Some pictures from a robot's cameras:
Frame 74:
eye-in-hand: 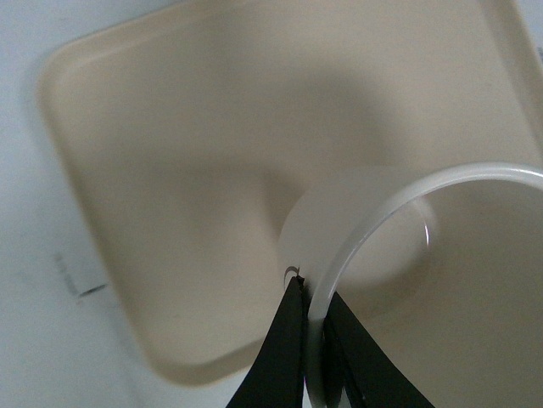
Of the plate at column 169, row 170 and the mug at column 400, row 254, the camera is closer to the mug.
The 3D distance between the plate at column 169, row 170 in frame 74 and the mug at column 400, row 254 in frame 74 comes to 5.5 in.
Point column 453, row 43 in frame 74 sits 8.9 in from the camera.
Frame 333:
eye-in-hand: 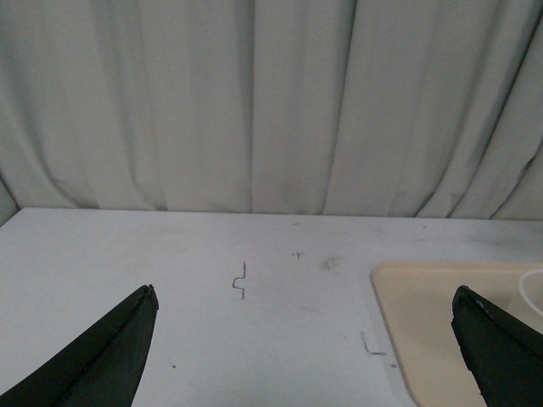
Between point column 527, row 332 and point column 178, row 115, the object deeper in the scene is point column 178, row 115.
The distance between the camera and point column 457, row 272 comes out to 19.7 in.
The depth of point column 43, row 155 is 21.5 in.
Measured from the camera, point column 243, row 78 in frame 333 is 18.7 in away.
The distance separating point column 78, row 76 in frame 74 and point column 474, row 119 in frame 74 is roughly 10.0 in.
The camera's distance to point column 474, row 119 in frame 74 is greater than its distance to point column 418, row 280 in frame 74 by 2.0 in.
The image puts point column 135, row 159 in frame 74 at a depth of 8.1 in.
